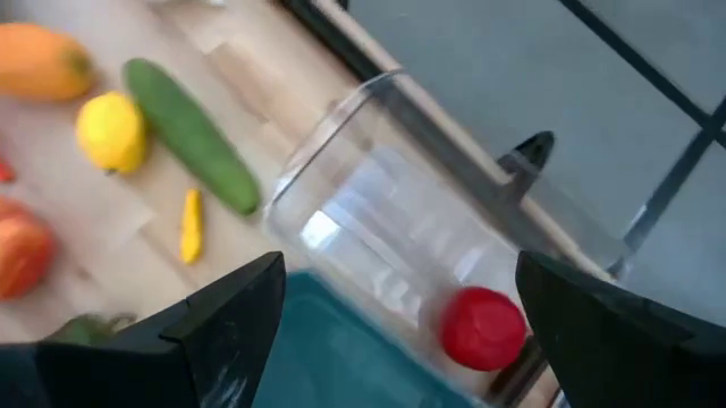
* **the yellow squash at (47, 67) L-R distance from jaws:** 26.5 cm to the left
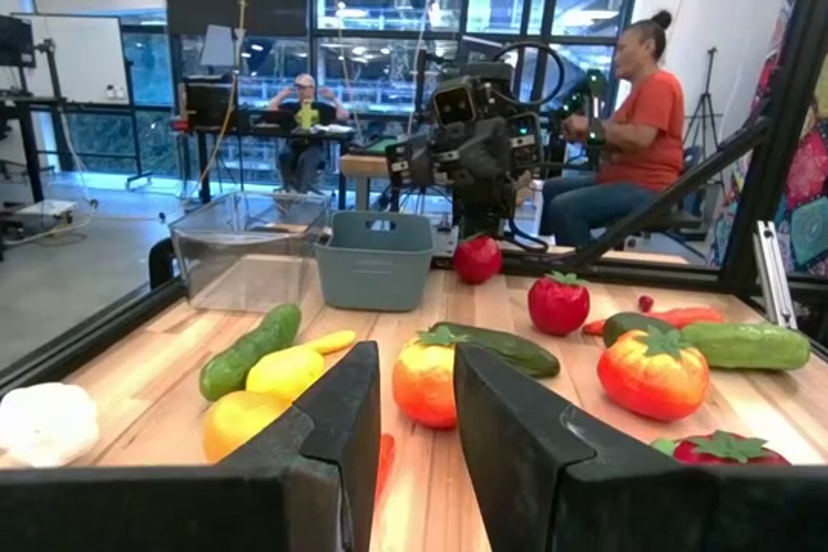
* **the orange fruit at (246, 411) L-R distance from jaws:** 9.0 cm to the left
